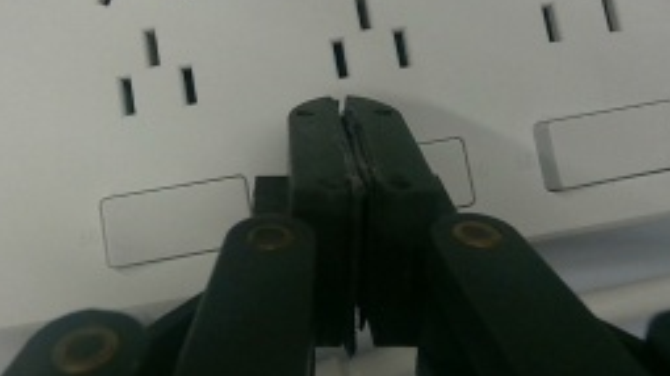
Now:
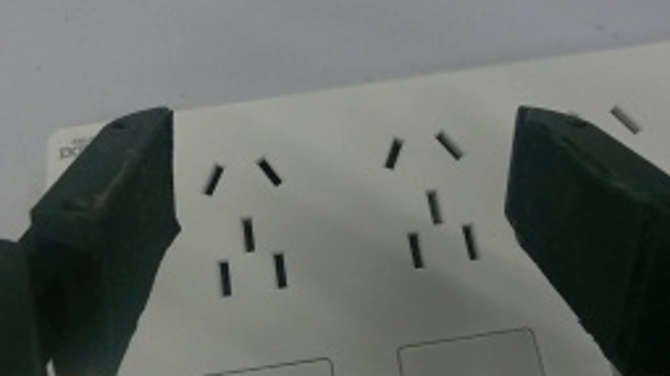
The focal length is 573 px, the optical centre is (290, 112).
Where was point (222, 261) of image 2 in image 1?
[123, 78]
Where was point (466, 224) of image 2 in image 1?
[397, 29]
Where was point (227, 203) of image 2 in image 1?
[126, 14]
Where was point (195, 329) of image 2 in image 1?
[97, 151]
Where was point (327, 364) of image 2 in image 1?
[239, 181]
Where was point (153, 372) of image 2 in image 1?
[54, 196]
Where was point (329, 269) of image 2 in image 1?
[243, 82]
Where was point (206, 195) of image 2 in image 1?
[102, 5]
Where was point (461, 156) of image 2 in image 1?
out of view
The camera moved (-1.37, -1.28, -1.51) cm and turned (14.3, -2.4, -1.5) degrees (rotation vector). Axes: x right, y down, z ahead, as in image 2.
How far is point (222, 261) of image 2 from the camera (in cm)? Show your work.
In image 1: (123, 78)
Lens distortion: small
With the camera's turn undone = (123, 78) rotated by (-14.3, 2.4, 1.5) degrees = (146, 218)
Disparity in x = 146 − 222 = -76 px
Pixels from centre = 146 − 290 = -144 px
Depth = (focal length × move right − pixels from centre × move ahead) / disparity = (573 × (-1.37) − (-144) × (-1.51)) / (-76) = (-785.01 − 217.44) / (-76) = -1002.45 / (-76) = 13.2 cm
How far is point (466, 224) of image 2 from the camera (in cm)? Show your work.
In image 1: (397, 29)
Lens distortion: small
With the camera's turn undone = (397, 29) rotated by (-14.3, 2.4, 1.5) degrees = (422, 176)
Disparity in y = 176 − 224 = -48 px
Pixels from centre = 176 − 112 = 64 px
Depth = (focal length × move down − pixels from centre × move ahead) / disparity = (573 × (-1.28) − 64 × (-1.51)) / (-48) = (-733.44 − (-96.64)) / (-48) = -636.8 / (-48) = 13.3 cm
